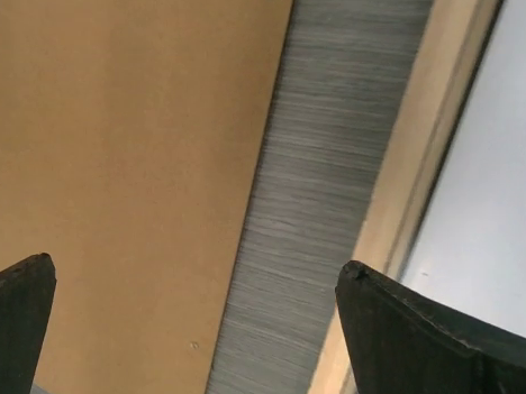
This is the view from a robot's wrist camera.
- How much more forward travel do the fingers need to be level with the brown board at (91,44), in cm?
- ~17.1 cm.
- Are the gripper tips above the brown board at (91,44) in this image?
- No.
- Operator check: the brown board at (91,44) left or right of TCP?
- Left.
